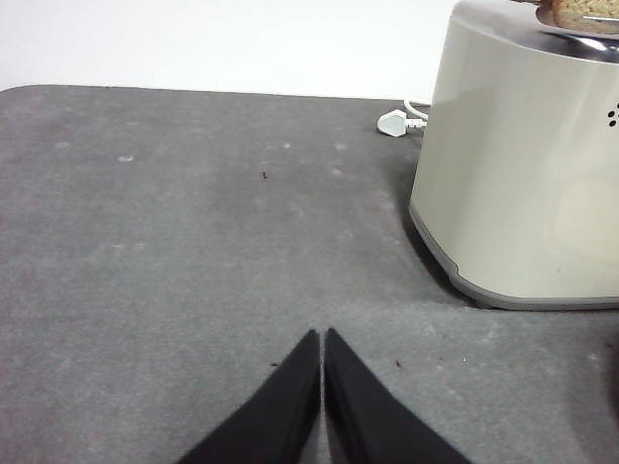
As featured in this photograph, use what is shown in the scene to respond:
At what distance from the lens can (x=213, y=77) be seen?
2.273 ft

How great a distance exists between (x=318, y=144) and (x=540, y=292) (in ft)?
1.10

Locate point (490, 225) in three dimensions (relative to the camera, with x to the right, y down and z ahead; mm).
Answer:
(112, -4, 283)

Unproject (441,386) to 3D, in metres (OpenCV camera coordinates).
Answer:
(0.076, 0.090, 0.264)

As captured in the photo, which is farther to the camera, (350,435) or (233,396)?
(233,396)

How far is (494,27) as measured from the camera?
0.26m

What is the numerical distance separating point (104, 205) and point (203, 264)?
0.13 meters

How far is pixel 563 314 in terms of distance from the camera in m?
0.32

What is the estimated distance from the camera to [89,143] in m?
0.51

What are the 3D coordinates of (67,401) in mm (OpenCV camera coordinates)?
(-126, 89, 244)

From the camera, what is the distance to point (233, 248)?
0.37 m

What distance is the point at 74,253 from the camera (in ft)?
1.15

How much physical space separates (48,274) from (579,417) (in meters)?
0.35

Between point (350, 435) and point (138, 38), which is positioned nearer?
point (350, 435)

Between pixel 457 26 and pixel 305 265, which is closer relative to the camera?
pixel 457 26

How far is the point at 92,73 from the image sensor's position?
2.192ft

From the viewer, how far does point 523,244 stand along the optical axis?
0.910 ft

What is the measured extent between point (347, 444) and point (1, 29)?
2.458ft

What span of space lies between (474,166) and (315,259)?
13.9 cm

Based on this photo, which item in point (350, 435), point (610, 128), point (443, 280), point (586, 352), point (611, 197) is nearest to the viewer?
point (350, 435)

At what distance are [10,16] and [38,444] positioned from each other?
2.011ft

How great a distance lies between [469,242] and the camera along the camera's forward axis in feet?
0.98

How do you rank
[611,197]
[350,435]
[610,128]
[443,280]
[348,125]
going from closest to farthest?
[350,435] < [610,128] < [611,197] < [443,280] < [348,125]
